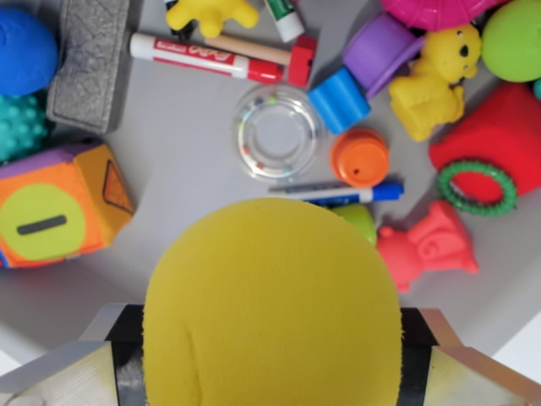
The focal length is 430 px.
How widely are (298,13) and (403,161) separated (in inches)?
6.08

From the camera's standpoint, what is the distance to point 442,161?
1.213ft

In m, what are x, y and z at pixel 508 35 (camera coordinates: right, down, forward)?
(0.166, -0.122, 0.311)

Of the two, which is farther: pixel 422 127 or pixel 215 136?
pixel 215 136

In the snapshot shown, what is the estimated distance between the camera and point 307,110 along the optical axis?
0.37m

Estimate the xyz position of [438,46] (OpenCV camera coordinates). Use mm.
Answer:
(120, -117, 322)

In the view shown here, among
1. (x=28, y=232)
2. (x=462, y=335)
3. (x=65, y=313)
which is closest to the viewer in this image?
(x=28, y=232)

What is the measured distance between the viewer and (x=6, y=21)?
0.954 ft

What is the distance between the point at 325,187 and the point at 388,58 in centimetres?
12.4

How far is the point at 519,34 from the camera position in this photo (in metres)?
0.31

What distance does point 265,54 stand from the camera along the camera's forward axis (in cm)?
34.5

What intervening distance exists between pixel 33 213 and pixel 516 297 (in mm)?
395

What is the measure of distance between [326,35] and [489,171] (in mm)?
170

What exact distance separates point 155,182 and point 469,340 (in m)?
0.31

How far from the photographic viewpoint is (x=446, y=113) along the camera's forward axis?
34.6 centimetres

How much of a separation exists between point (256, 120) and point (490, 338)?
277 mm

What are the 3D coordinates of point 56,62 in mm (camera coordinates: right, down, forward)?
(-167, -107, 325)

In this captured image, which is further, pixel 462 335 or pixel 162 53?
pixel 462 335

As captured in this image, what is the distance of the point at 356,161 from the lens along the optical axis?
355mm

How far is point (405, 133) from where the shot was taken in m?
0.38

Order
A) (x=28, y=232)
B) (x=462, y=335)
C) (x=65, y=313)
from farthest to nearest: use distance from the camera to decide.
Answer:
1. (x=462, y=335)
2. (x=65, y=313)
3. (x=28, y=232)

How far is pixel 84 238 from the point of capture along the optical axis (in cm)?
33.2

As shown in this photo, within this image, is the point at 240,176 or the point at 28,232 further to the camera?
the point at 240,176
